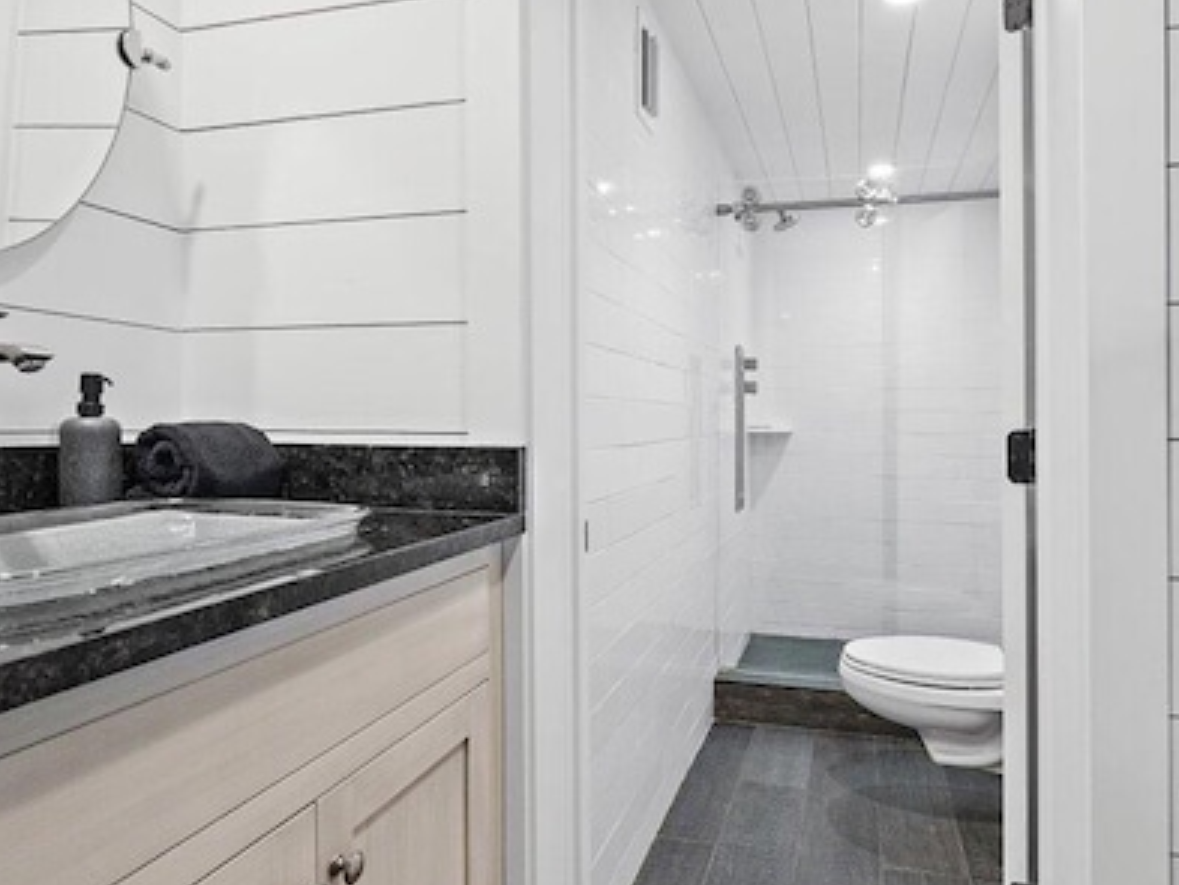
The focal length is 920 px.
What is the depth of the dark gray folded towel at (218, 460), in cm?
135.4
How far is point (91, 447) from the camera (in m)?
1.294
